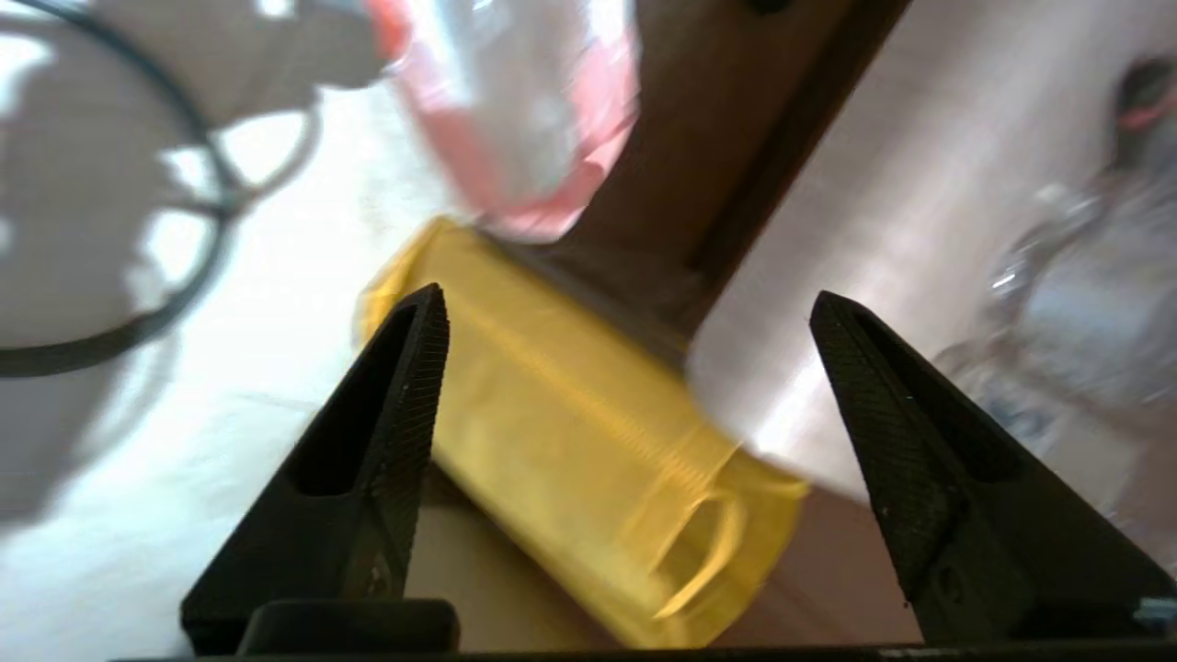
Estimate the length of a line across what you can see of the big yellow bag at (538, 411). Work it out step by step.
Actual span ≈ 44.9 cm
Edges: (379, 273), (754, 597)
Span in pixels = sqrt((754 - 379)^2 + (597 - 273)^2) = 496 px
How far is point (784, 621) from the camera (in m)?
0.593
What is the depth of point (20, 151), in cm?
36.3
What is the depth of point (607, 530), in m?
0.337
